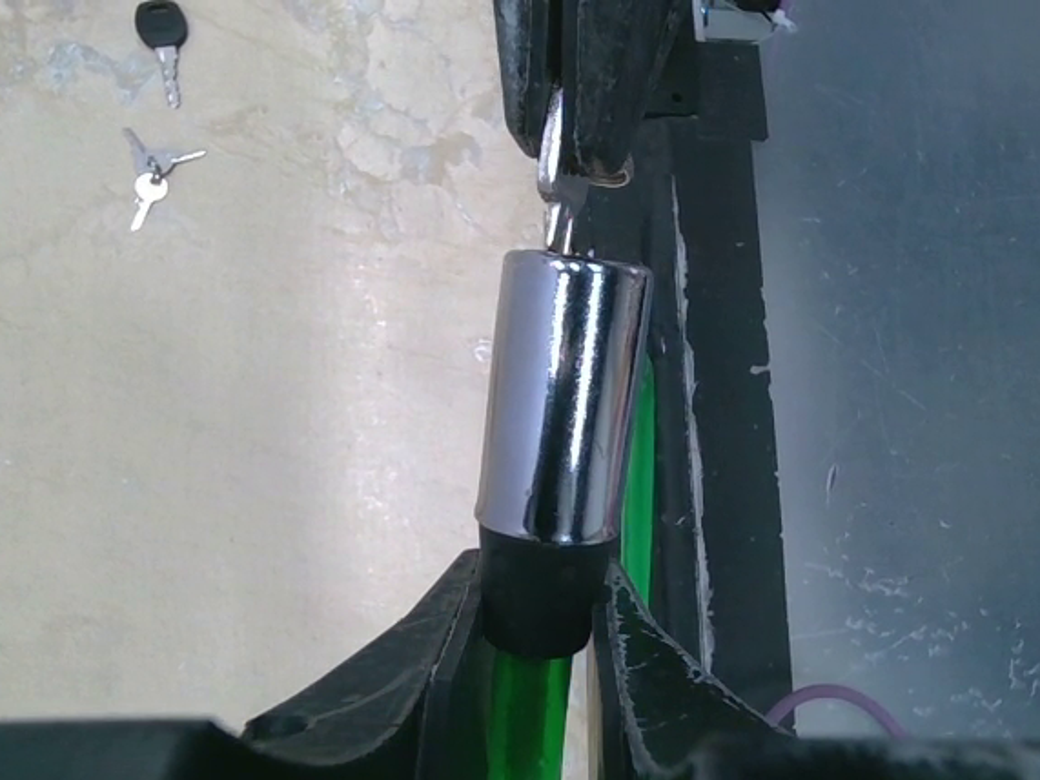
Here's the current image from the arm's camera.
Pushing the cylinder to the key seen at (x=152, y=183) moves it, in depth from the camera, farther
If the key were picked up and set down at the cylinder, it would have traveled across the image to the right.
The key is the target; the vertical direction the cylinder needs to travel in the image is up.
